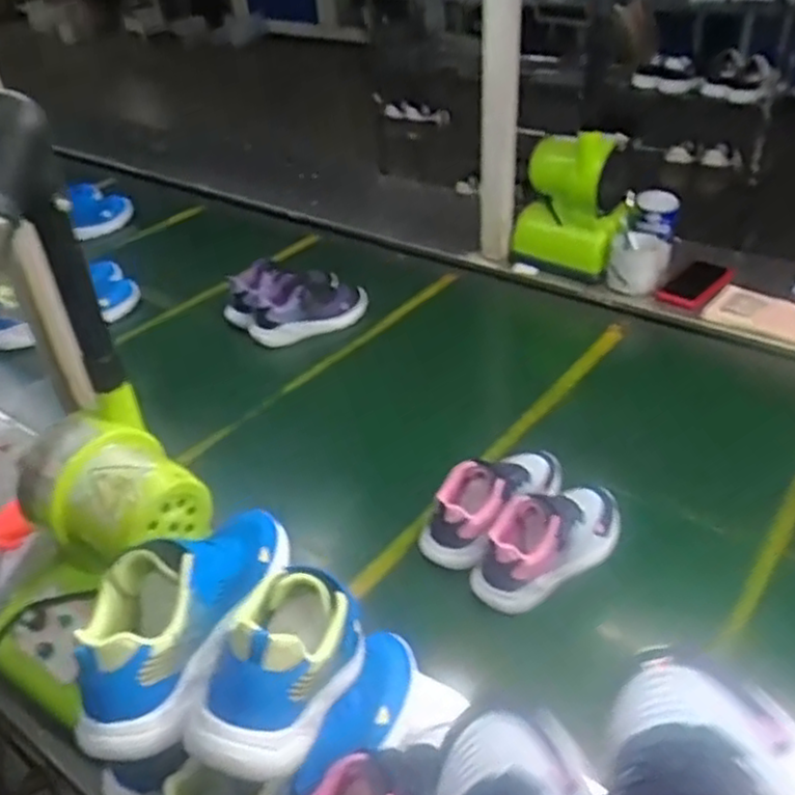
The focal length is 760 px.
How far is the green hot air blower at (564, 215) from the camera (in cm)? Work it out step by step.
Edges: (593, 131), (561, 273)
Physical size across the view ≈ 24.9 cm
Apparent size = sqrt((593 - 561)^2 + (273 - 131)^2) = 146 px
Depth = focal length * physical size / apparent size = 760 * 24.9 / 146 = 129.6 cm
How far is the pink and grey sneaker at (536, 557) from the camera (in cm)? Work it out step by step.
Edges: (471, 589), (613, 494)
Physical size across the view ≈ 19.3 cm
Apparent size = sqrt((613 - 471)^2 + (589 - 494)^2) = 171 px
Depth = focal length * physical size / apparent size = 760 * 19.3 / 171 = 85.8 cm
